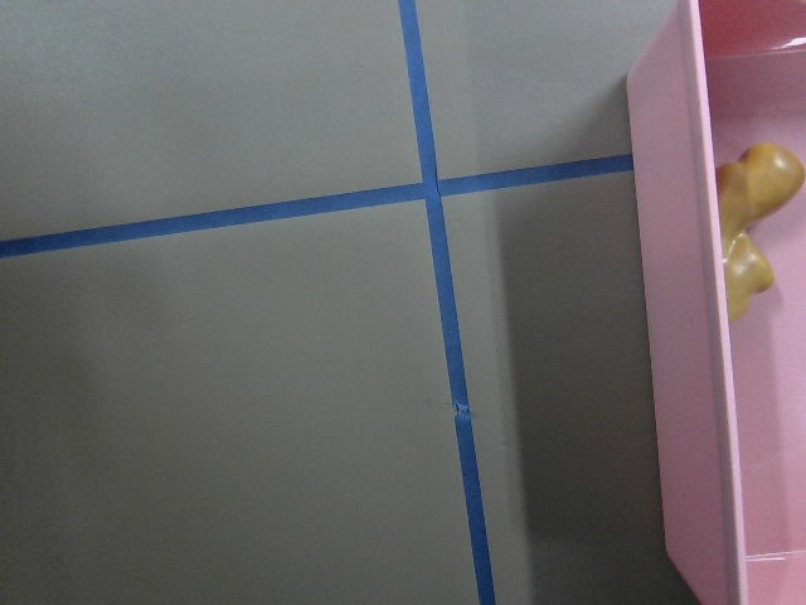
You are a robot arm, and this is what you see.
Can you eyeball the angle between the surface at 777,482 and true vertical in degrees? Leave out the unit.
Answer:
89
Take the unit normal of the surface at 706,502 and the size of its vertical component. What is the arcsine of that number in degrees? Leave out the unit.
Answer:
6
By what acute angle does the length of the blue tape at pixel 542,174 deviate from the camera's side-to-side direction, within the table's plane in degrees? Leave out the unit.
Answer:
8
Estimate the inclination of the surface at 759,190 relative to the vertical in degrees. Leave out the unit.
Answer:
85
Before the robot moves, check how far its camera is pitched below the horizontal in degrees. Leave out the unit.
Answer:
88
